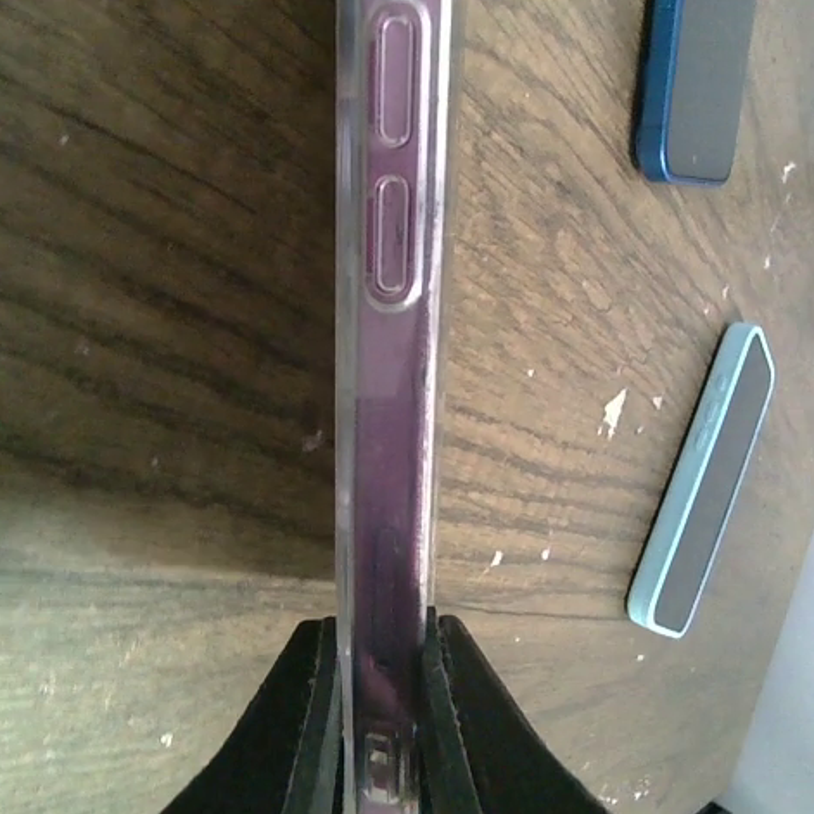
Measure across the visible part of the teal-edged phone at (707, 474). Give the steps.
Physical size ≈ 14.9 cm
Edge pixels: (652, 629), (760, 328)
Apparent size = √((760 − 652)² + (629 − 328)²) = 320 px
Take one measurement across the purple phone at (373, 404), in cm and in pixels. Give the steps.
Physical size ≈ 1.1 cm
Edge pixels: (338, 403), (438, 406)
Apparent size = √((438 − 338)² + (406 − 403)²) = 100 px
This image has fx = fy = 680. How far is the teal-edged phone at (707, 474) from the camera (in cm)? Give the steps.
Distance = focal length × physical size / apparent size = 680 × 14.9 / 320 = 31.7 cm
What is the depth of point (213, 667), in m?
0.13
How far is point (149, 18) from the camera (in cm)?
9.3
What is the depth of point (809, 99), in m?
0.34
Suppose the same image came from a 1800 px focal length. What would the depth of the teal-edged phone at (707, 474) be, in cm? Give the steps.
Distance = focal length × physical size / apparent size = 1800 × 14.9 / 320 = 83.8 cm
